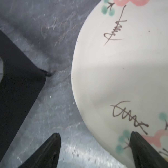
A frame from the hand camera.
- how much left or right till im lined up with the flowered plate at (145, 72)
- I'd say 6.0 cm right.
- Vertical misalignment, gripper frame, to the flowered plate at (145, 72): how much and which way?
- Should be 4.9 cm up.
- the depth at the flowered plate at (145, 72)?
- It's roughly 10.8 cm from the lens.
